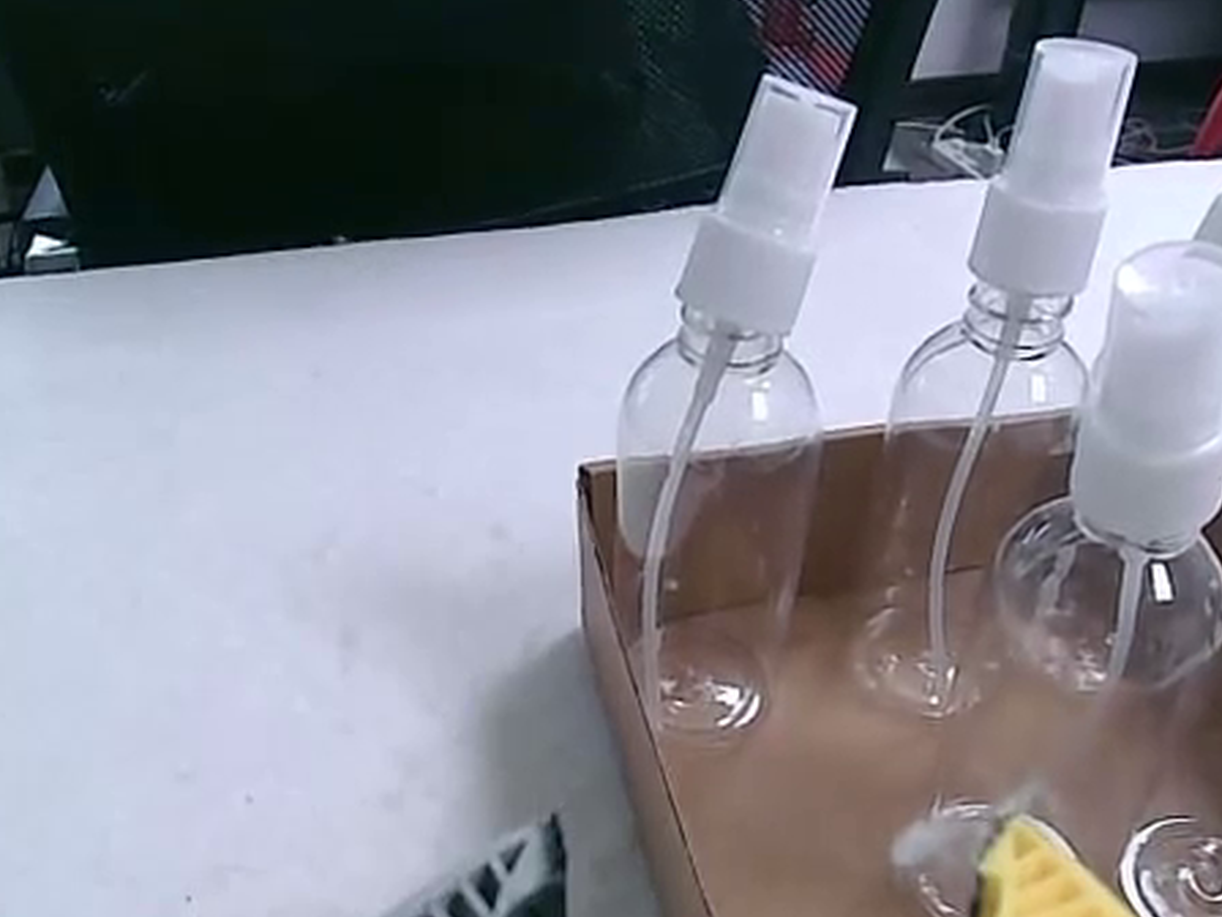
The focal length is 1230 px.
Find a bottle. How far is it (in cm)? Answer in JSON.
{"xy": [718, 421], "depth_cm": 24.9}
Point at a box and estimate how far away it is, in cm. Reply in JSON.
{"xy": [765, 798], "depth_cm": 29.9}
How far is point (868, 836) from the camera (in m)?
0.292
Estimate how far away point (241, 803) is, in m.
0.297
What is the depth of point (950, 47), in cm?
257.0
